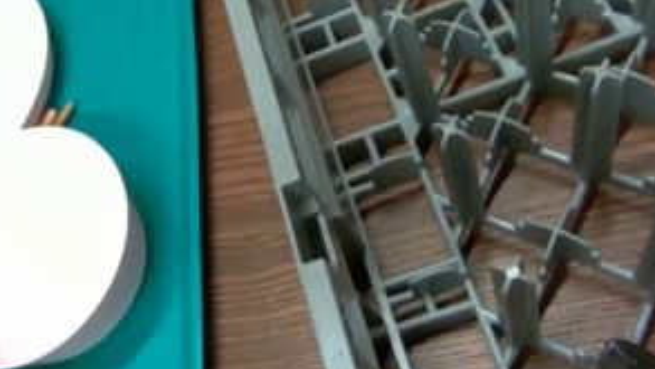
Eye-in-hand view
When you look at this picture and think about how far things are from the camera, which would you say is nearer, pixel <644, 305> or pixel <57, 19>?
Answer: pixel <644, 305>
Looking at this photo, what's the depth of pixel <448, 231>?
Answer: 322 millimeters
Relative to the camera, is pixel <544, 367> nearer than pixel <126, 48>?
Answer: yes
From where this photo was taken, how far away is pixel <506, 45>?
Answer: 351 millimeters
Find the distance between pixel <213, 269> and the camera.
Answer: 359 millimeters
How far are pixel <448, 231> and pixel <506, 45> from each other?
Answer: 96 millimeters
